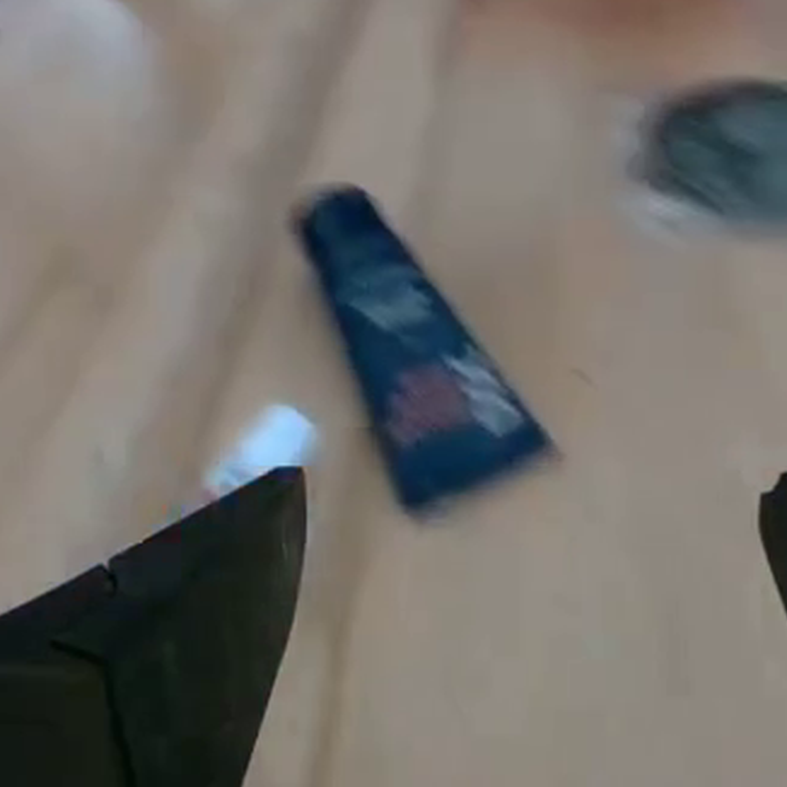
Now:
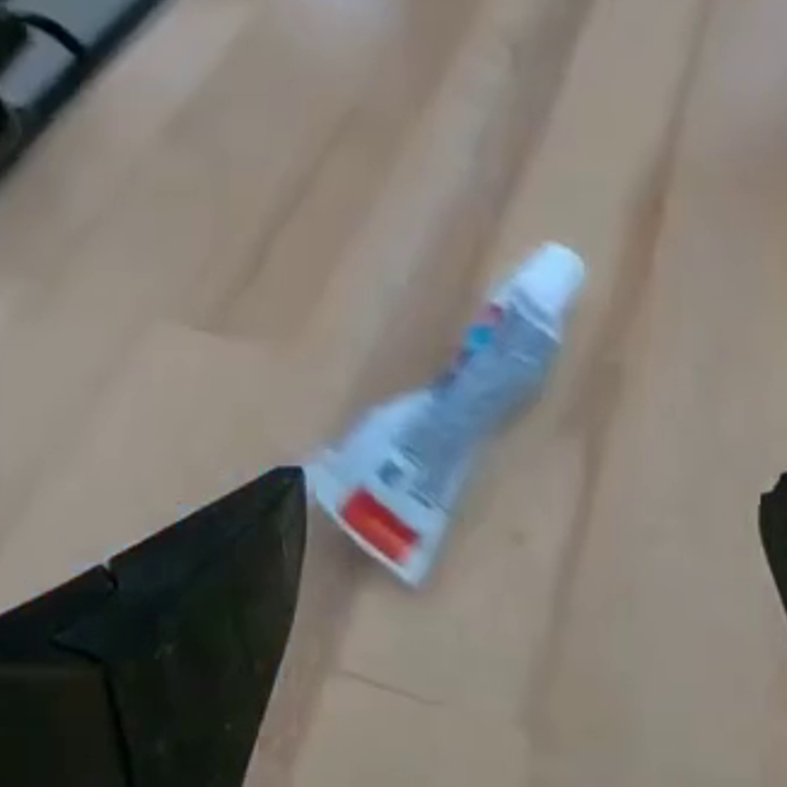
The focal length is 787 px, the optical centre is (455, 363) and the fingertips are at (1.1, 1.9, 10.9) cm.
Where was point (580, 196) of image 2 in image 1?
[315, 336]
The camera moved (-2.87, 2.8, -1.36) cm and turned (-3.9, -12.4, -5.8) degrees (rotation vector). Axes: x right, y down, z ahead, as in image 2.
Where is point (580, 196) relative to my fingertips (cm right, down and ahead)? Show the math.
In image 1: (315, 336)
Lens distortion: small
With the camera's turn undone = (315, 336) rotated by (3.9, 12.4, 5.8) degrees = (492, 277)
Parallax in x = 492 − 580 = -88 px
Pixels from centre = 492 − 455 = 37 px
Depth = (focal length × move right − pixels from centre × move ahead) ÷ parallax = (787 × (-2.87) − 37 × (-1.36)) ÷ (-88) = (-2258.69 − (-50.32)) ÷ (-88) = -2208.37 ÷ (-88) = 25.1 cm
Right of the camera = (x − centre x) × depth ÷ focal length = (580 − 455) × 25.1 ÷ 787 = 4.0 cm
Down from the camera = (y − centre y) × depth ÷ focal length = (196 − 363) × 25.1 ÷ 787 = -5.3 cm
Offset = (right, down, depth) − fingertips = (4.0, -5.3, 25.1) − (1.1, 1.9, 10.9) = (2.9, -7.2, 14.2) cm
If I closed now, would that point be between the fingertips? no
